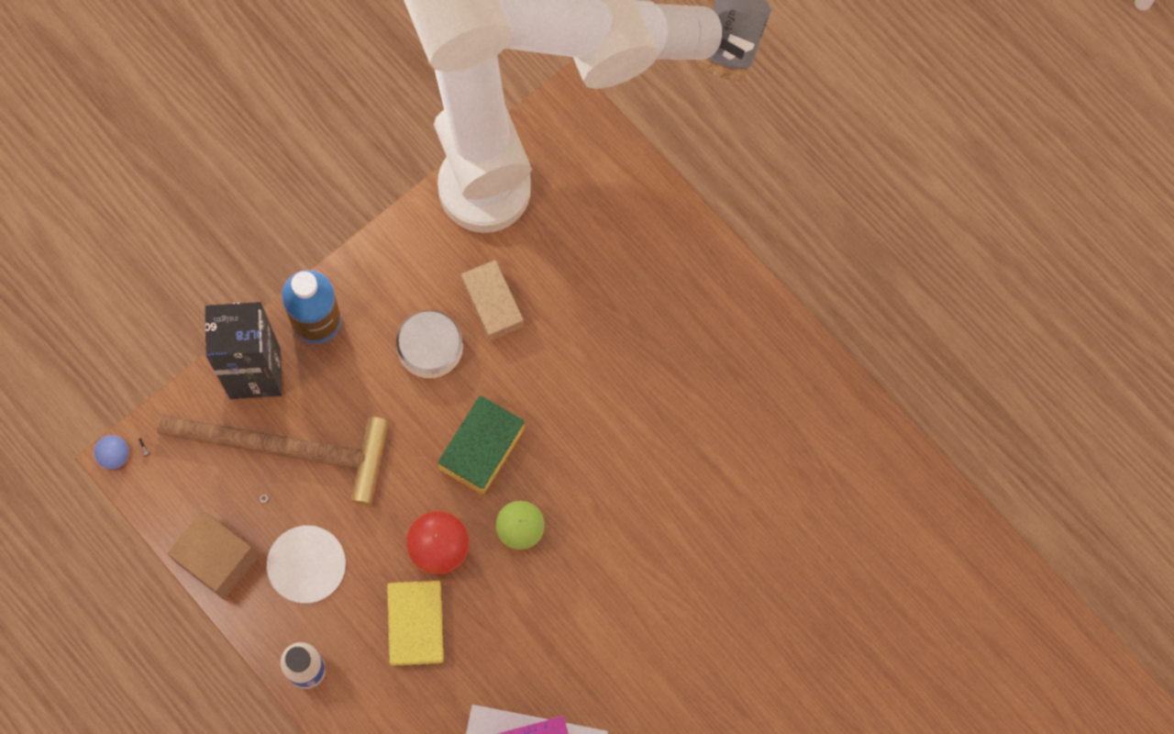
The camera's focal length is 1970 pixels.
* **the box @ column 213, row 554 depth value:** 2.41 m.
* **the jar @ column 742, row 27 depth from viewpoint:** 2.41 m.
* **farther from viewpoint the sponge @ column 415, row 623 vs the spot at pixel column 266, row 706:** The spot at pixel column 266, row 706.
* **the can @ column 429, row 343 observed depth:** 2.53 m.
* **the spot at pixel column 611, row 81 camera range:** 2.30 m.
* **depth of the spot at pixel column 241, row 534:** 2.49 m.
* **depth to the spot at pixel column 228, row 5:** 3.38 m.
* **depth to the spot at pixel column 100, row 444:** 2.48 m.
